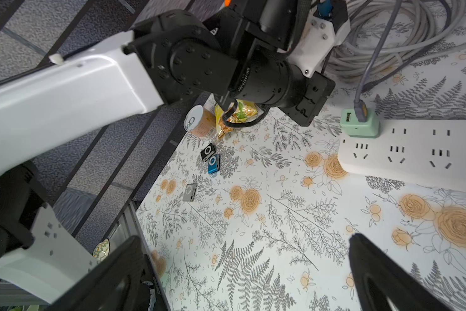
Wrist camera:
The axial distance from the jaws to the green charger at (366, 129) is 19.1 centimeters.
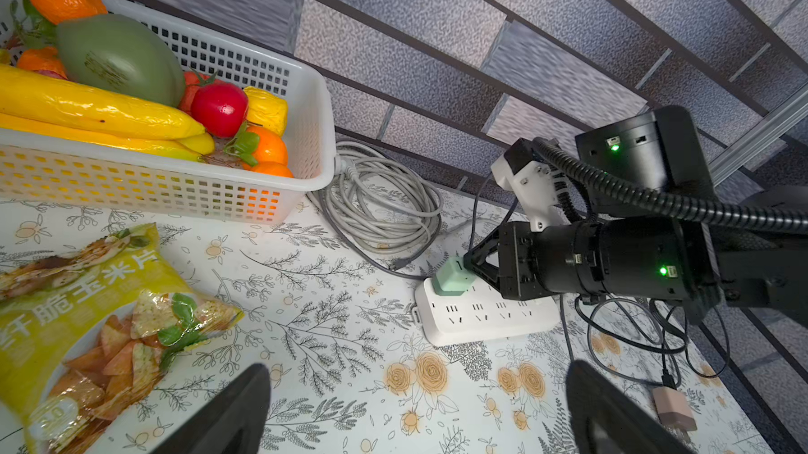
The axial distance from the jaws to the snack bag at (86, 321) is 8.9 centimeters.
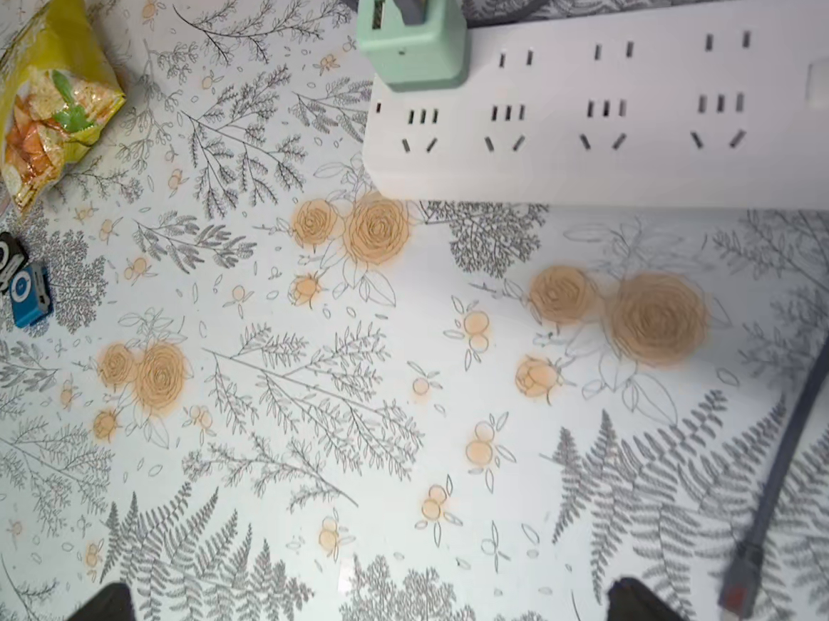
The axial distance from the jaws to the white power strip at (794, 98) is 14.4 centimeters.
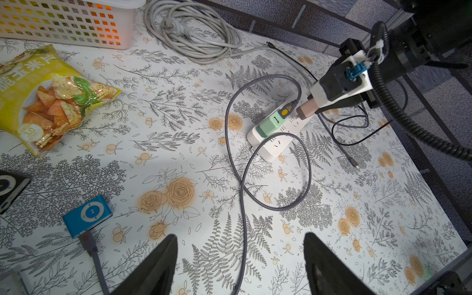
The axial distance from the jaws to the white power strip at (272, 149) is 22.7 centimeters.
